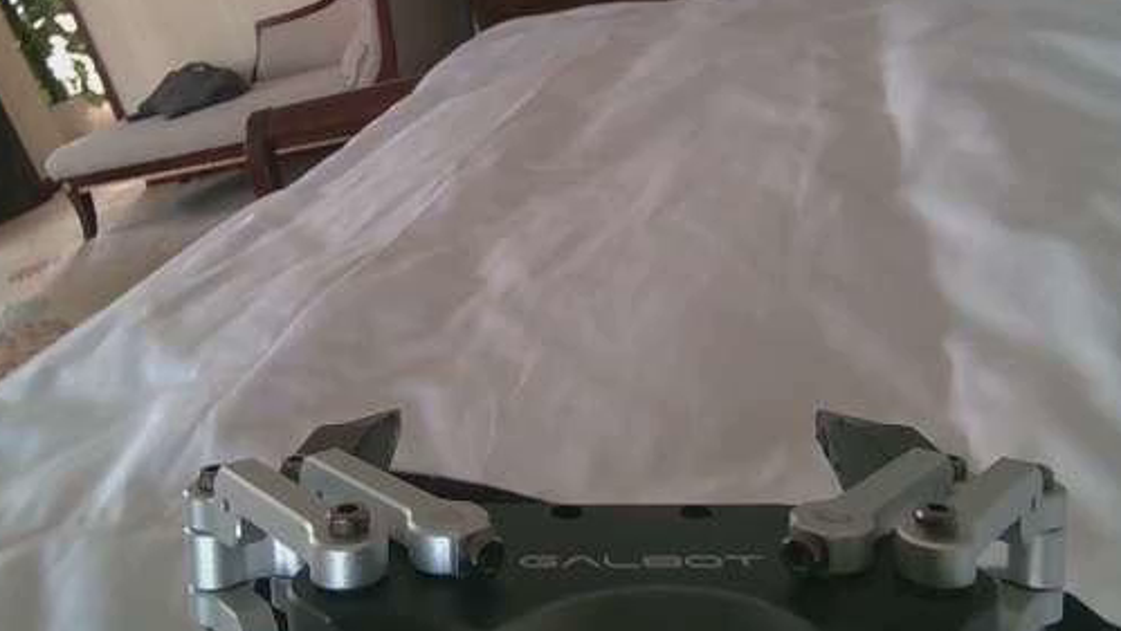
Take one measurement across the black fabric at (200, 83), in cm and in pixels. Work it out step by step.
True size ≈ 42.3 cm
Opposite edges: (143, 102), (237, 72)
Size in pixels = √((237 − 143)² + (102 − 72)²) = 99 px
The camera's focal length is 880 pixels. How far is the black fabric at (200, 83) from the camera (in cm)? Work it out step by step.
Distance from the camera = focal length × true size ÷ size in pixels = 880 × 42.3 ÷ 99 = 376.0 cm
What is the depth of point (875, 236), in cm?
50.6
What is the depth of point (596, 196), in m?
0.678
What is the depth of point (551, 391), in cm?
45.7
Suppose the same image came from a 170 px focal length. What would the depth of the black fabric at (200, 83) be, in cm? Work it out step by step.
Distance from the camera = focal length × true size ÷ size in pixels = 170 × 42.3 ÷ 99 = 72.6 cm
